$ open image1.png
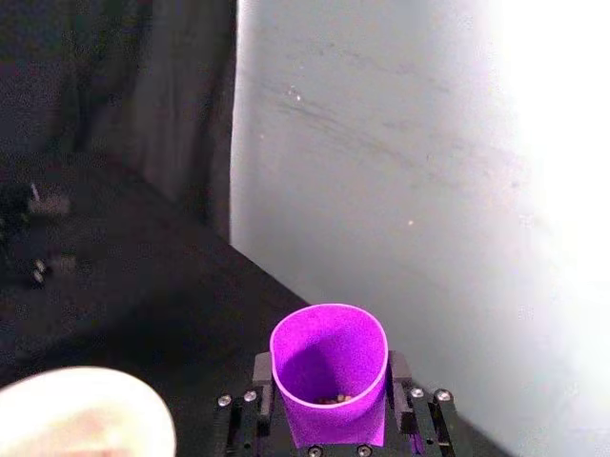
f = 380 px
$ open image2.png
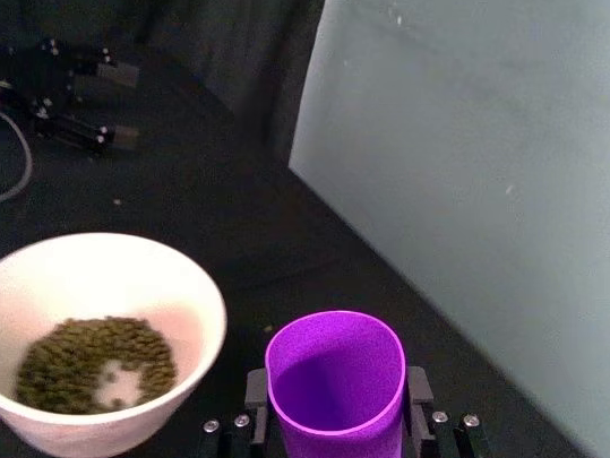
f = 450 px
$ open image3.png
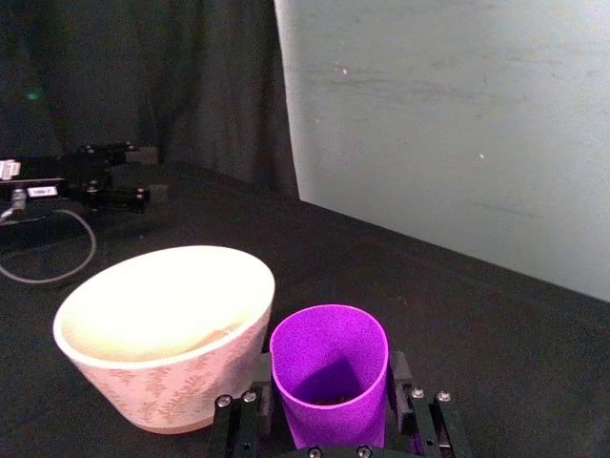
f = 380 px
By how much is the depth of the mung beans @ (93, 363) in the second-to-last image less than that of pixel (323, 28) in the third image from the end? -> 431 mm.
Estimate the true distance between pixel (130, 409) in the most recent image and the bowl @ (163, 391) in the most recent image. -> 32 mm.
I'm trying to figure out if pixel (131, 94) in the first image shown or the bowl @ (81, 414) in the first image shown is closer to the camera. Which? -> The bowl @ (81, 414) in the first image shown.
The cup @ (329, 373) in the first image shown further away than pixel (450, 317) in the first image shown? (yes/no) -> No.
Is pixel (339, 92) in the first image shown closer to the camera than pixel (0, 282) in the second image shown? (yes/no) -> No.
